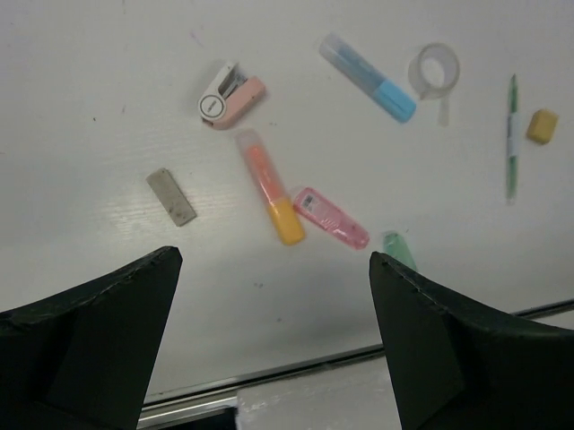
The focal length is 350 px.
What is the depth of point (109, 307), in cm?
9.3
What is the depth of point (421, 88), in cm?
37.6
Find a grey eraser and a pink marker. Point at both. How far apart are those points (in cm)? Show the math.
Grey eraser: pixel (171, 197), depth: about 32.5 cm
Pink marker: pixel (331, 218), depth: about 34.6 cm
Difference in the image plane: about 15.1 cm
Depth difference = 34.6 - 32.5 = 2.1 cm
Straight-line distance = sqrt(difference in the image plane^2 + depth difference^2) = sqrt(15.1^2 + 2.1^2) = 15.2 cm
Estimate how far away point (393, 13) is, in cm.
37.6
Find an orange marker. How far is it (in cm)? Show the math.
Location: (272, 185)
Edge pixels: (243, 130), (296, 243)
Size in the image = sqrt((296 - 243)^2 + (243 - 130)^2) = 125 px
True size: about 11.9 cm
Distance = focal length * true size / size in the image = 350 * 11.9 / 125 = 33.3 cm
